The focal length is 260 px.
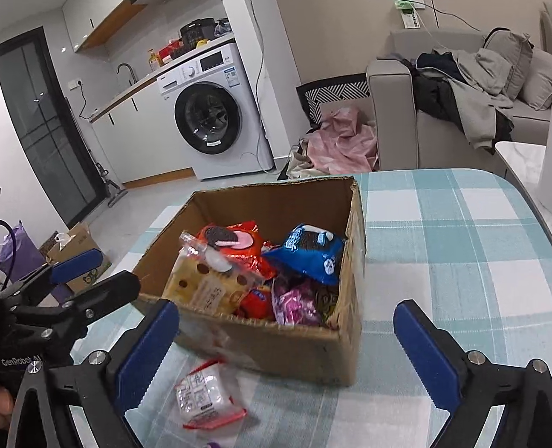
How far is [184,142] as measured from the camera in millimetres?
2054

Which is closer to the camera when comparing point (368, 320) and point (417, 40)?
point (368, 320)

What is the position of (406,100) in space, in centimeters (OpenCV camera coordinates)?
(63.0, -61.0, 105.7)

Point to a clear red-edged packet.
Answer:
[205,395]

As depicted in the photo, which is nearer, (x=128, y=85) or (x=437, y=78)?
(x=437, y=78)

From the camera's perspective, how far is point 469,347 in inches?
6.95

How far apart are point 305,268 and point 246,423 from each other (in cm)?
16.0

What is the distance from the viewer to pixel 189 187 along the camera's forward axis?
2.23m

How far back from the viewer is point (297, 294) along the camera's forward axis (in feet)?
0.69

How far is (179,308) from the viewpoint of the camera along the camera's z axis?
0.18 m

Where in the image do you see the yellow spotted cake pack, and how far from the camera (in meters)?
[205,282], 0.207 meters

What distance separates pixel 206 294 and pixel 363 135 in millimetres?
2024

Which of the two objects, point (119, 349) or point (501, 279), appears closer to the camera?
point (119, 349)

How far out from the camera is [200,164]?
7.011ft

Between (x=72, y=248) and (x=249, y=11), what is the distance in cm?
185.4

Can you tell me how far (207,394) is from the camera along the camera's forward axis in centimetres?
19.8

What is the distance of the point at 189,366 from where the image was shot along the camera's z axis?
0.26m

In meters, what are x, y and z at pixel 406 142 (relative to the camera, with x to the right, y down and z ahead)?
(0.681, -0.432, 1.207)

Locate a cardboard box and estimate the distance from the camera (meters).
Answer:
(308, 351), 0.150 meters

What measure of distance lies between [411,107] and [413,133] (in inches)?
5.64

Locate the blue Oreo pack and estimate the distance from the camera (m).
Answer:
(310, 248), 0.212 m
